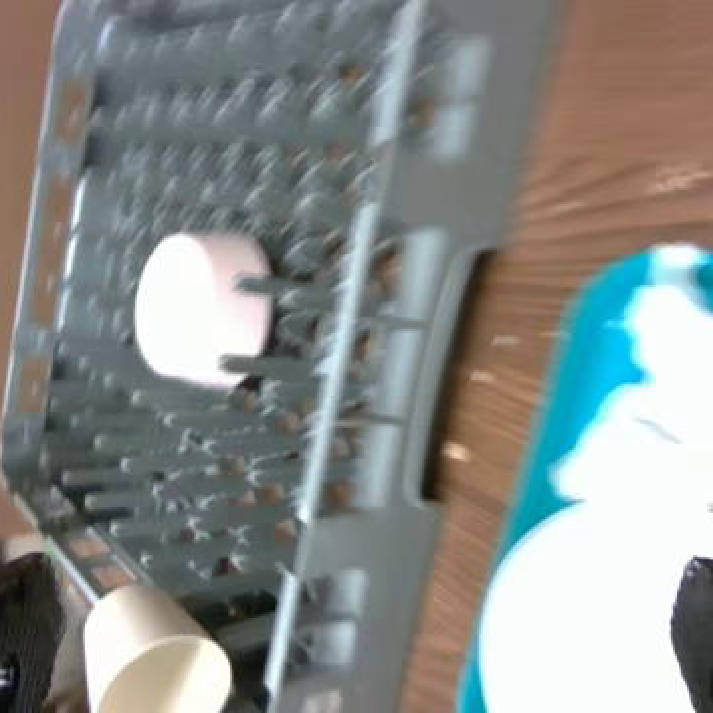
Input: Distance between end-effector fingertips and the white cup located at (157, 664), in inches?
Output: 12.9 inches away.
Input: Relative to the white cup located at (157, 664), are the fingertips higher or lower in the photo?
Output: The fingertips are higher in the photo.
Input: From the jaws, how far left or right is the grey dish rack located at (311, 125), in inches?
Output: Should be 1.7 inches left.
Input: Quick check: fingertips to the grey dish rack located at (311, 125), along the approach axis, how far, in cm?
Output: Approx. 43.0 centimeters.
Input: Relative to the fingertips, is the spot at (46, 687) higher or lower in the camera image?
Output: The spot at (46, 687) is lower in the camera image.
